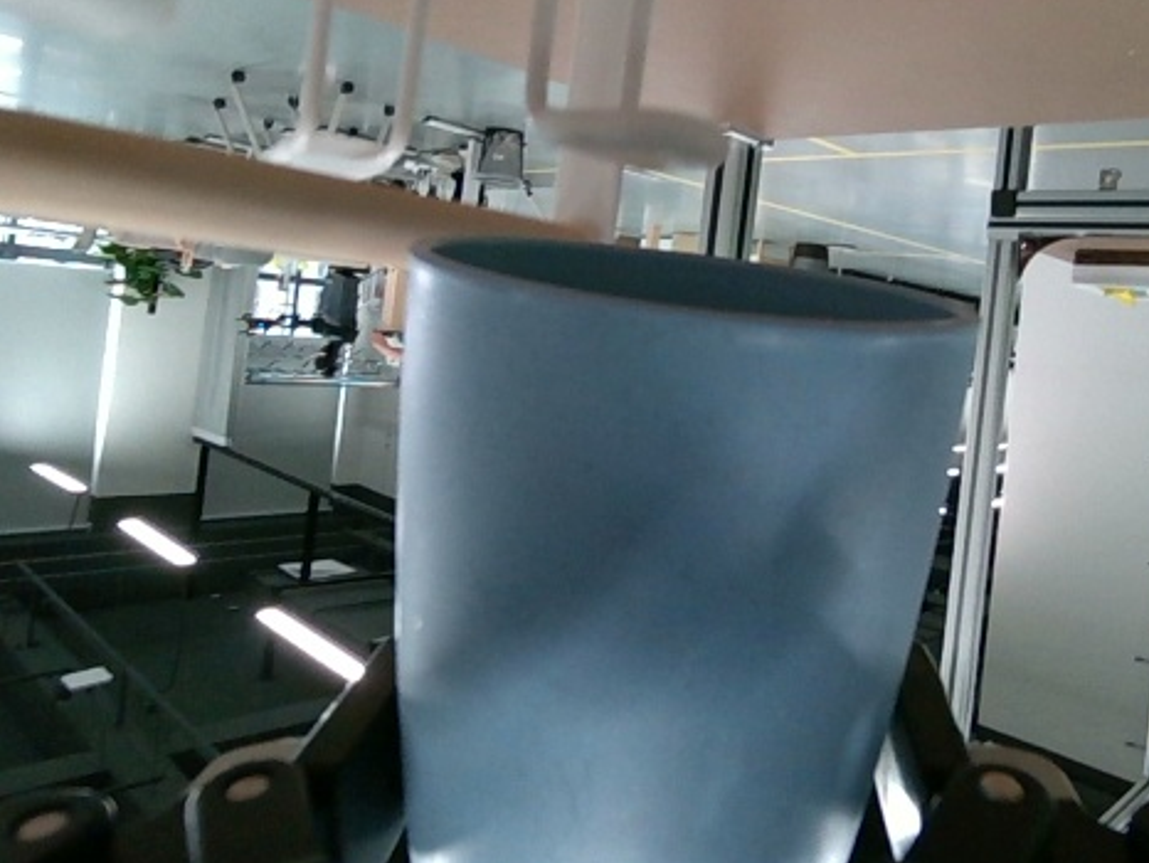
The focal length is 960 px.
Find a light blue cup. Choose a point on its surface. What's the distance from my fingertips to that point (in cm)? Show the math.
Where the fingertips would meet: at (655, 670), depth ~ 16.4 cm
Light blue cup: at (671, 457), depth ~ 9.3 cm
Ahead = object depth - fingertip depth = 9.3 - 16.4 = -7.1 cm
Right of the fingertips ~ 0.6 cm
Down from the fingertips ~ -4.8 cm
Distance = sqrt(ahead**2 + right**2 + down**2) = sqrt((-7.1)**2 + 0.6**2 + (-4.8)**2) = 8.6 cm
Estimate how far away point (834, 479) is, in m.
0.098
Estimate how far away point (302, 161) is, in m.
0.179
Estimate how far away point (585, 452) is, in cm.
9.4
